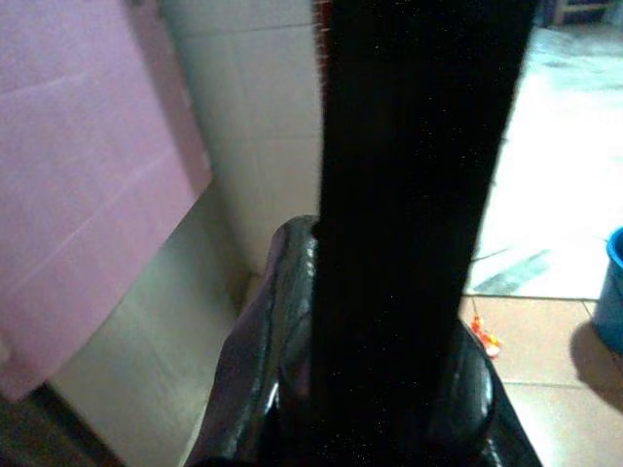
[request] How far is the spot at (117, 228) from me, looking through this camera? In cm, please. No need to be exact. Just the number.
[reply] 56
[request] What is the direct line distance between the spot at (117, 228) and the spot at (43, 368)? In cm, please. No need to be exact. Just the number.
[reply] 20
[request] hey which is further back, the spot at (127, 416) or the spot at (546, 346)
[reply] spot at (546, 346)
